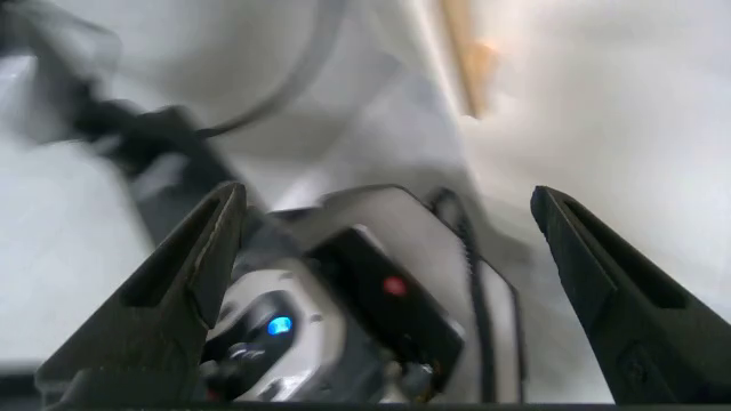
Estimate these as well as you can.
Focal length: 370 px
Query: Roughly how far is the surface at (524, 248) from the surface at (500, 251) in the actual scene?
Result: about 4.5 cm
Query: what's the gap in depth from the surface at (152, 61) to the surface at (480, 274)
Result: about 11.2 cm
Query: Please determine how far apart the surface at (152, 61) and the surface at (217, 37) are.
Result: about 11.4 cm
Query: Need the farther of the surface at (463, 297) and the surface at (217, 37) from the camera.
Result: the surface at (463, 297)
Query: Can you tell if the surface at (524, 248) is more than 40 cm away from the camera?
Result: yep
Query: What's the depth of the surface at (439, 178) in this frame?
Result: about 84.1 cm
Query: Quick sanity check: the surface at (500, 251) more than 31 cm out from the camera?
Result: yep
